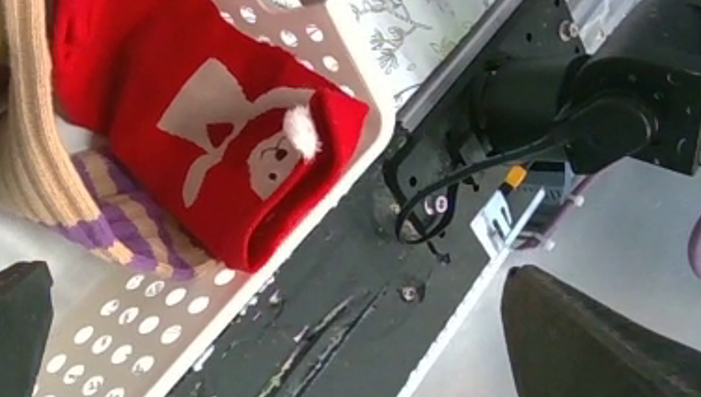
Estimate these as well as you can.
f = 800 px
Prompt: Which of these two is further from the camera: the spot at (685, 140), the spot at (480, 174)?
Response: The spot at (480, 174).

Prompt: What's the range from the camera to the spot at (47, 310) in cm?
Response: About 14.6 cm.

Prompt: Give me the range from the camera to the spot at (414, 261). Answer in cm.
Response: About 47.6 cm.

Prompt: camera to the spot at (673, 2) distance pls
Answer in cm.
Response: About 42.6 cm.

Prompt: Estimate depth: the spot at (36, 129). Answer in cm.
Response: About 24.6 cm.

Prompt: What's the depth to the spot at (416, 364) in cm?
Response: About 48.3 cm.

